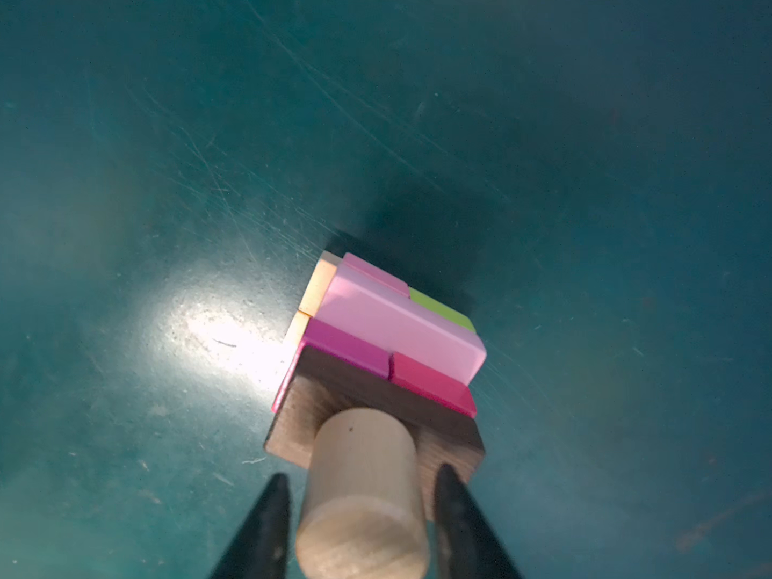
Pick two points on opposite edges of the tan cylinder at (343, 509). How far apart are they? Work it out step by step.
Actual size ≈ 2.8 cm
Edge pixels: (301, 515), (421, 500)
Apparent size = sqrt((421 - 301)^2 + (515 - 500)^2) = 121 px
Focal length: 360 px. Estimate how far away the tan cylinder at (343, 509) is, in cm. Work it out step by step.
Distance from the camera = focal length * actual size / apparent size = 360 * 2.8 / 121 = 8.3 cm
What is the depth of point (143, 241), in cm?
17.1
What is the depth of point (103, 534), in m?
0.235
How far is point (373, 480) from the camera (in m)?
0.081
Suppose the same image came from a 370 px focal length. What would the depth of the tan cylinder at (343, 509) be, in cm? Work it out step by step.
Distance from the camera = focal length * actual size / apparent size = 370 * 2.8 / 121 = 8.6 cm
